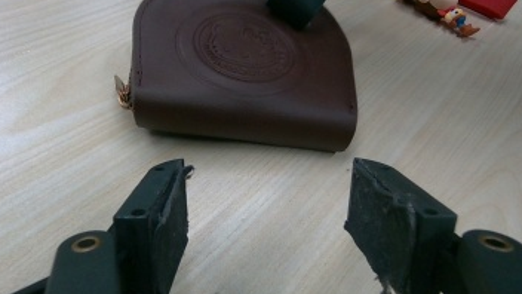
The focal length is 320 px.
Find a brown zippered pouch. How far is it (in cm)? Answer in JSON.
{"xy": [239, 79], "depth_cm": 14.6}
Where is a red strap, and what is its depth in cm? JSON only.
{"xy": [491, 0], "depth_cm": 27.4}
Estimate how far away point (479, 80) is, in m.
0.217
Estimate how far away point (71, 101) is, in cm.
15.6
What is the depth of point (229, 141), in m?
0.154
